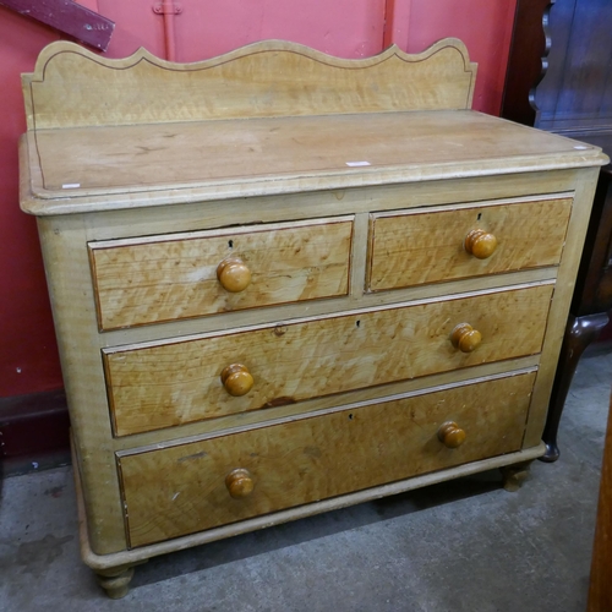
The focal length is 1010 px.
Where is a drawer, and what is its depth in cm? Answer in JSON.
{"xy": [316, 358], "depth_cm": 190.8}
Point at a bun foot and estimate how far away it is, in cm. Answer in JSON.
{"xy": [115, 582], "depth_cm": 196.3}
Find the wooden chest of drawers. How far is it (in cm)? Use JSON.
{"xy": [290, 280], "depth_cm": 181.5}
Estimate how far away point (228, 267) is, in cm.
173.9
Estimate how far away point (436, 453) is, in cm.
212.4
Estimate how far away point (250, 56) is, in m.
2.087
